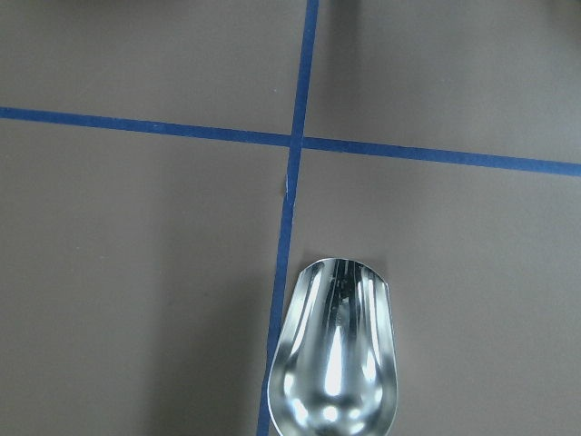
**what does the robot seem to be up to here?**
it seems to be holding or moving a scoop-like tool over a plain surface.

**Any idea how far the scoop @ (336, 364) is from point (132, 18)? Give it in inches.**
13.4 in

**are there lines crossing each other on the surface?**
yes, there are

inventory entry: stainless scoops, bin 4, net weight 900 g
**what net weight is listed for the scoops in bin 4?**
900 g

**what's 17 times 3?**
it's 51

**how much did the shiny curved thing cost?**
i can't tell its price from a photo.

